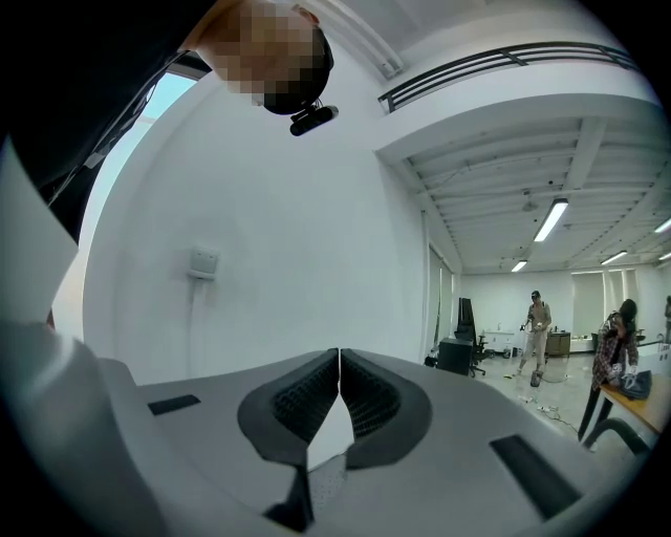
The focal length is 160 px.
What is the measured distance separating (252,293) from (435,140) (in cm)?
148.7

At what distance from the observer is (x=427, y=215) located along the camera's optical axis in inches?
77.04

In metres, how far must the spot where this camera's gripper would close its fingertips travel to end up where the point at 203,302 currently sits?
0.481

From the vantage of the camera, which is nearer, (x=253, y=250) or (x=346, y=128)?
(x=253, y=250)

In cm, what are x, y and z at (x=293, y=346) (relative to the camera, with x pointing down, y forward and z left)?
(29.4, 57.3, 18.2)

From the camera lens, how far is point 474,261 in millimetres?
3853

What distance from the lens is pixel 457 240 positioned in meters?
2.908

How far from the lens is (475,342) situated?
3.434 metres

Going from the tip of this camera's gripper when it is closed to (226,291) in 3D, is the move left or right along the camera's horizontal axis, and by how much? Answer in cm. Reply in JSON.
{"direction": "left", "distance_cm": 34.3}

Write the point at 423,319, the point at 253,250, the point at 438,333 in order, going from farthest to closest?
the point at 438,333 → the point at 423,319 → the point at 253,250

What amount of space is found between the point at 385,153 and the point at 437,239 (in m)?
2.001

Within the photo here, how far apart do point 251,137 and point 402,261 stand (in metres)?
1.285

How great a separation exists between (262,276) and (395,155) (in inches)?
52.78

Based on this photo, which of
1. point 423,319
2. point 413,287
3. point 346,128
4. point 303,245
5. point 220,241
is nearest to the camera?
point 220,241

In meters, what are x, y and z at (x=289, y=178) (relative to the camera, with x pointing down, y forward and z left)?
(-0.391, 0.596, 0.210)

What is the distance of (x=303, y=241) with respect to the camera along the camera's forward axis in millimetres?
636

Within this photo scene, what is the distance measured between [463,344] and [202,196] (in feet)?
8.112

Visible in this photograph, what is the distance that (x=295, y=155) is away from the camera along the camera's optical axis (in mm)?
612

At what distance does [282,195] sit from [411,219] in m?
1.400

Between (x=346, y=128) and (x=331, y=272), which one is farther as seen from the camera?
(x=346, y=128)

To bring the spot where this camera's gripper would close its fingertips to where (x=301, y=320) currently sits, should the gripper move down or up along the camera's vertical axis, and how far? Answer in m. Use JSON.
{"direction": "down", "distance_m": 0.142}

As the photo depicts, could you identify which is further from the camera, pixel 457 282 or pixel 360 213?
pixel 457 282

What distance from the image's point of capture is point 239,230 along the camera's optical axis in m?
0.464

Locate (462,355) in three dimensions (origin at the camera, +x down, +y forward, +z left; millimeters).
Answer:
(988, 1467, -1456)

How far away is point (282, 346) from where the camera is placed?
0.543 metres

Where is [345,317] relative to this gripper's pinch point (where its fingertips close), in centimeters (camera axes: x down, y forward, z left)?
(17.7, 67.2, -3.6)

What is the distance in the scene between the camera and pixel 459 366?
57.12 inches
